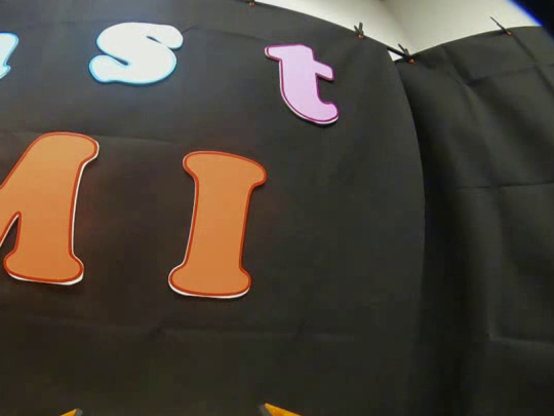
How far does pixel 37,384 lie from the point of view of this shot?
That's 0.408m.
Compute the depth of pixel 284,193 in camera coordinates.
It's about 0.666m away.
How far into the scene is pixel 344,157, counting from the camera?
Approximately 0.757m.
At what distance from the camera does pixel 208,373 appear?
About 0.555m from the camera.
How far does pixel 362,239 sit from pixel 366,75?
The distance is about 0.534m.
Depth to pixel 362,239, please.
Around 0.744m.
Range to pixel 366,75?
Estimated at 0.873m.
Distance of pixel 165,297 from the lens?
0.534m or so.
